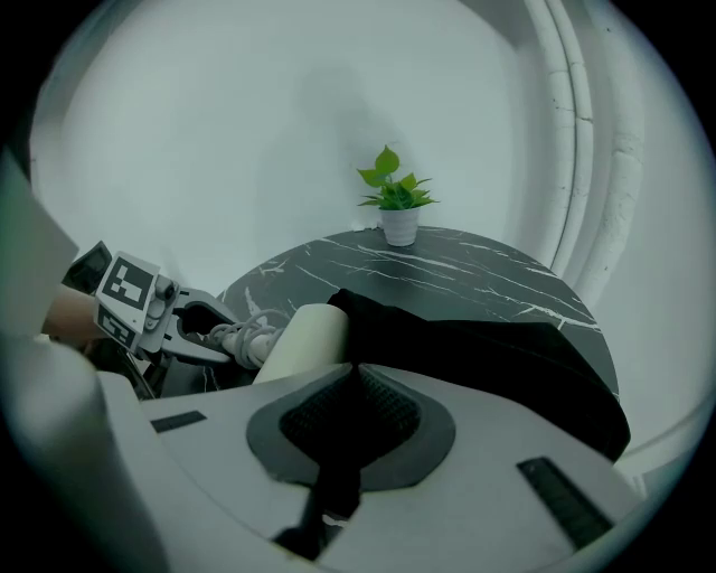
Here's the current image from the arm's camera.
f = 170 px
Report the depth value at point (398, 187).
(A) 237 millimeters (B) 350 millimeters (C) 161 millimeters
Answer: B
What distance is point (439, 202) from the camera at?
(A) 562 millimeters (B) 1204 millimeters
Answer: A
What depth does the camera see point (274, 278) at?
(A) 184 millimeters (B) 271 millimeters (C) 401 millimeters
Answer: C
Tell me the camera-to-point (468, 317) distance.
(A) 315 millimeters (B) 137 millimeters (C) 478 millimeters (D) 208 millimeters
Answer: D
